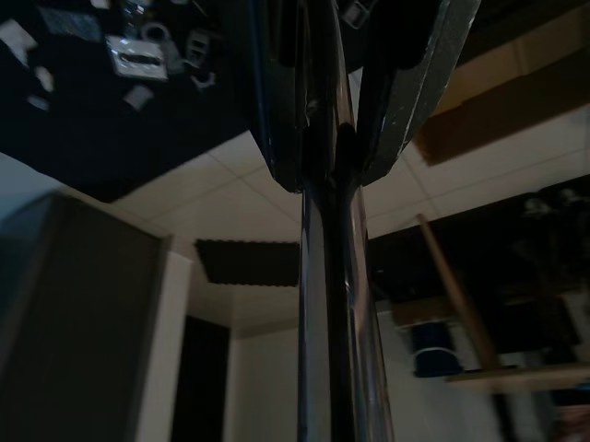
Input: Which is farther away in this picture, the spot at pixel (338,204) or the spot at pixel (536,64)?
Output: the spot at pixel (536,64)
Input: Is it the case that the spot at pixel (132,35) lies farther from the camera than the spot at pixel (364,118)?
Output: yes
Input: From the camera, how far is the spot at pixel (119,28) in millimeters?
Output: approximately 860 millimeters
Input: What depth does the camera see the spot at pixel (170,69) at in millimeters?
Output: approximately 941 millimeters
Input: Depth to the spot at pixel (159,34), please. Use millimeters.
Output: approximately 871 millimeters
